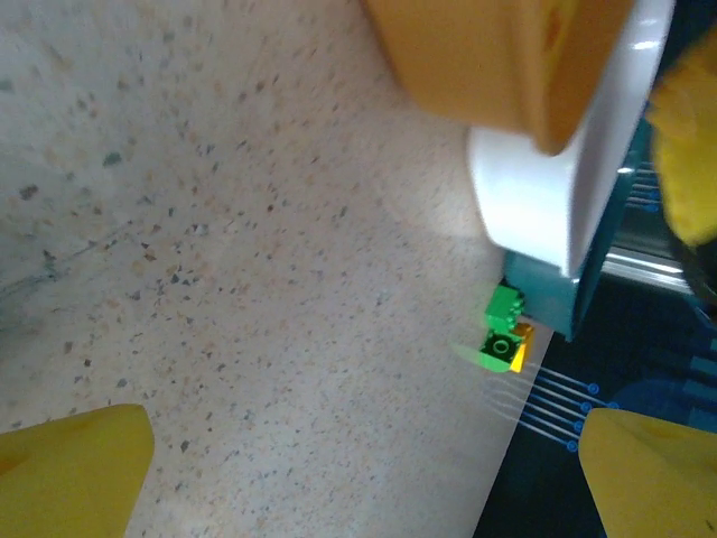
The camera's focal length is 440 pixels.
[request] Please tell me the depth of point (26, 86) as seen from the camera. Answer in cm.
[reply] 8.6 centimetres.
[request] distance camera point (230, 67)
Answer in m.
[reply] 0.121 metres.
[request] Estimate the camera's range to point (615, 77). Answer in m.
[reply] 0.378 metres.
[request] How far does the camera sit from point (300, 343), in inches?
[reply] 7.2 inches.
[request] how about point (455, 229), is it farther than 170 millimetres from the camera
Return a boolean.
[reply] True
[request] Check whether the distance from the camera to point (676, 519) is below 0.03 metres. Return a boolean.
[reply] False
